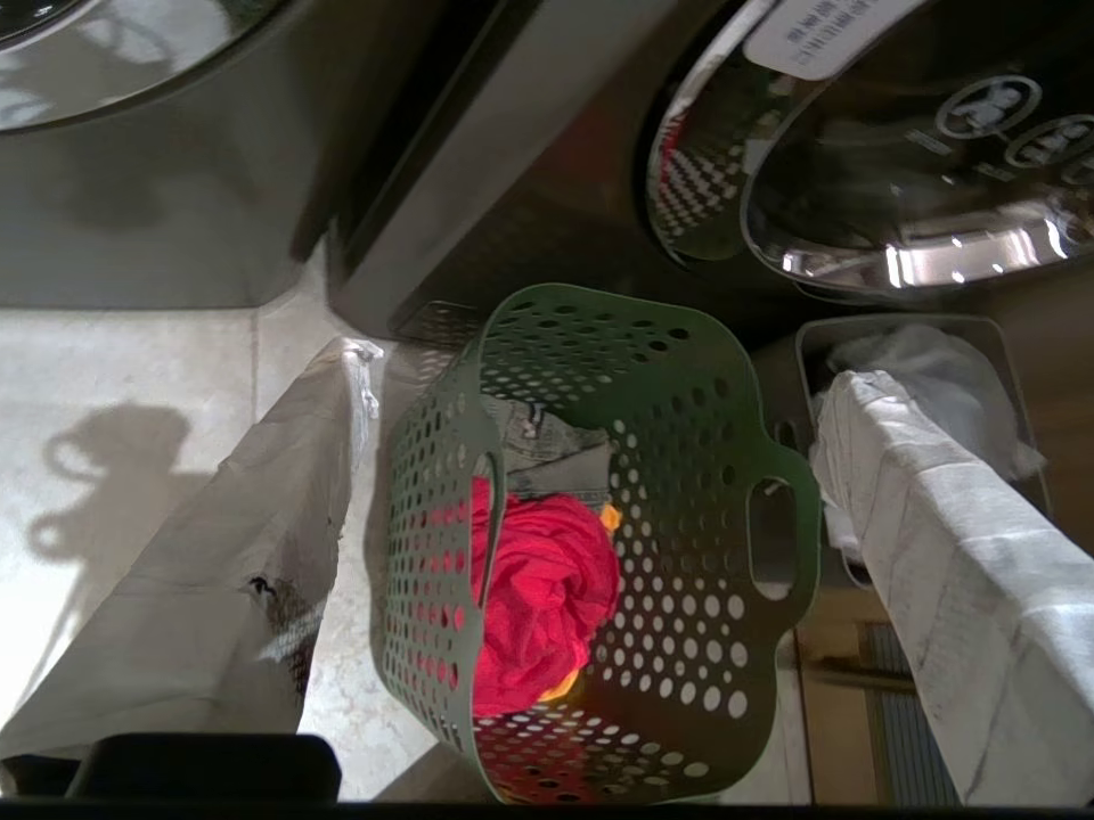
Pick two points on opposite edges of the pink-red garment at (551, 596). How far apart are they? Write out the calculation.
Physical size ≈ 19.4 cm
Edges: (535, 703), (567, 495)
Size in the image = √((567 − 535)² + (703 − 495)²) = 210 px
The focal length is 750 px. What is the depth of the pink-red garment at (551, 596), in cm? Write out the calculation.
Depth = focal length × physical size / size in the image = 750 × 19.4 / 210 = 69.3 cm
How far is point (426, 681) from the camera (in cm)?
56.3
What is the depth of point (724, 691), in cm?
62.9
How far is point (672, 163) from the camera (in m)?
0.460
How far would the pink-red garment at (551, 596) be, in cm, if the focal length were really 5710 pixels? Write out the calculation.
Depth = focal length × physical size / size in the image = 5710 × 19.4 / 210 = 527.5 cm
